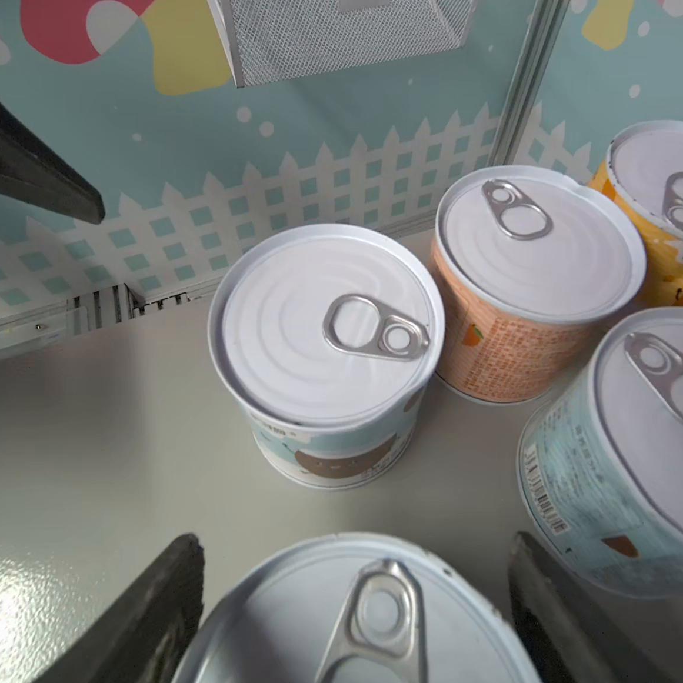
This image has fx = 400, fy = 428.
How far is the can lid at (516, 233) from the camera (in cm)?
14.0
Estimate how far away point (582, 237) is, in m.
0.15
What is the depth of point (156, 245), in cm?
63.9
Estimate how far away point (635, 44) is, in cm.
51.5
